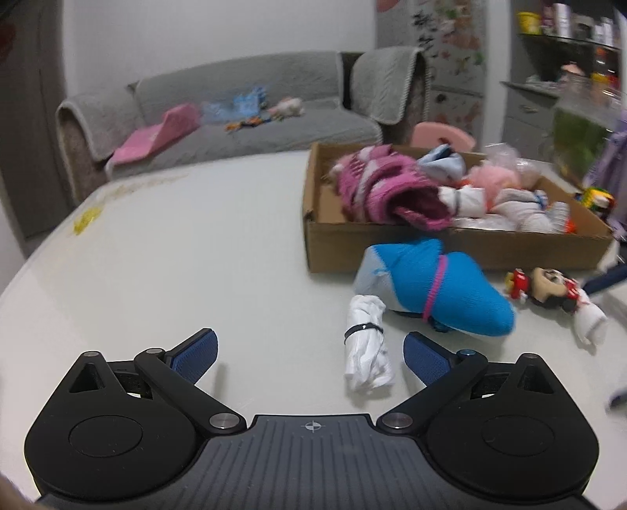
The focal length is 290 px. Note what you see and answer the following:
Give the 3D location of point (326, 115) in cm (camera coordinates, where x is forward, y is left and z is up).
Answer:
(119.9, -6.2, 68.3)

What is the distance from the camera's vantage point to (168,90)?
124.9 cm

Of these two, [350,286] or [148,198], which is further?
[148,198]

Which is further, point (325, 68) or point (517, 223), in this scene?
point (325, 68)

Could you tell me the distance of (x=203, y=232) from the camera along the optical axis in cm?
28.9

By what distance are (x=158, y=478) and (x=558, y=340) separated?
9.62 inches

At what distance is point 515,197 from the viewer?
0.244 metres

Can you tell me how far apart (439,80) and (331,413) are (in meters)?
1.540

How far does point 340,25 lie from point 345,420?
1908mm

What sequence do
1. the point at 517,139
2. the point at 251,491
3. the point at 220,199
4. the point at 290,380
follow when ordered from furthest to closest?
the point at 517,139, the point at 220,199, the point at 290,380, the point at 251,491

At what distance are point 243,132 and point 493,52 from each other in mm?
1359

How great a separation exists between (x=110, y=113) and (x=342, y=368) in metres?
1.426

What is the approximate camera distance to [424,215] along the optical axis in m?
0.186

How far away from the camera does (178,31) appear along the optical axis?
1.127 m

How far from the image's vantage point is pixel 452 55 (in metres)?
1.051

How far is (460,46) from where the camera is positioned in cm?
102.0

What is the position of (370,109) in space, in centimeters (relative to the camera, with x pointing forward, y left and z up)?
(112.2, -25.2, 68.2)

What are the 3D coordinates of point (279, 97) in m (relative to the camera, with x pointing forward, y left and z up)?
(1.372, 0.178, 0.908)

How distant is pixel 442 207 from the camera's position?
185 millimetres

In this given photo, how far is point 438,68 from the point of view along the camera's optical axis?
43.14 inches

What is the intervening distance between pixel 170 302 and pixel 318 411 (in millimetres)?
140

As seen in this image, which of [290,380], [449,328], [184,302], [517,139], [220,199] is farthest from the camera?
[517,139]

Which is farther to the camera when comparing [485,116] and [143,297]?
[485,116]
